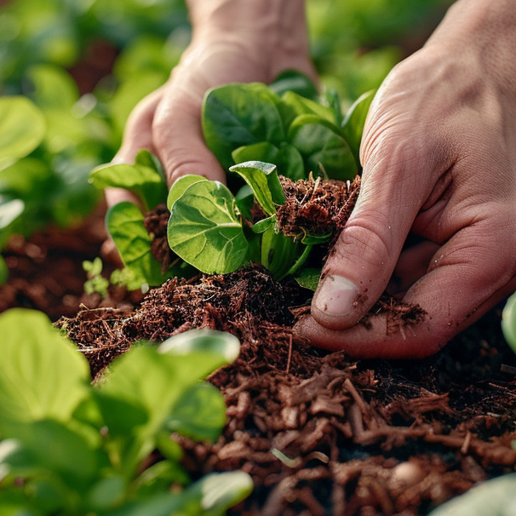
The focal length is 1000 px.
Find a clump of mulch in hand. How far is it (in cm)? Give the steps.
Pixel: (316, 205)
Opposite edges: (262, 216), (358, 196)
Size in pixels = √((358 − 262)² + (216 − 196)²) = 98 px
Actual size ≈ 4.6 cm
Distance from the camera = focal length × actual size / size in pixels = 1000 × 4.6 / 98 = 46.9 cm
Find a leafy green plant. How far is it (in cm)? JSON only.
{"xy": [95, 452], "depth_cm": 39.1}
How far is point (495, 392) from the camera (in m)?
0.480
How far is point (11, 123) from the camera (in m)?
0.592
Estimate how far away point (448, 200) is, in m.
0.490
